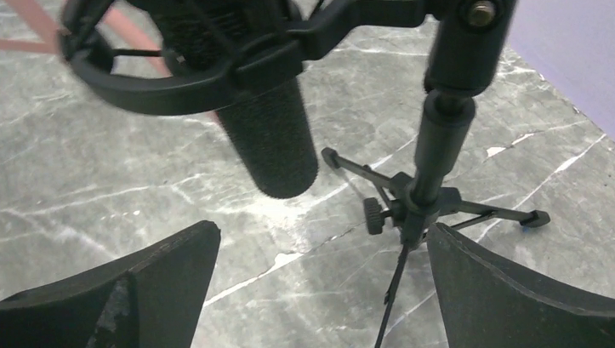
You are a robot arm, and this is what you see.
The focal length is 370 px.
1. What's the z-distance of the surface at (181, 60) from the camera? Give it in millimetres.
112 mm.
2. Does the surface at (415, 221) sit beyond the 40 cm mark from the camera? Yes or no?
No.
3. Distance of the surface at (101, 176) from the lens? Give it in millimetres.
347 mm.
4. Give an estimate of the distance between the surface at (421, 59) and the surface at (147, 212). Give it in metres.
0.291 m.
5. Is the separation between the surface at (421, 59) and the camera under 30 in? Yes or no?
Yes.
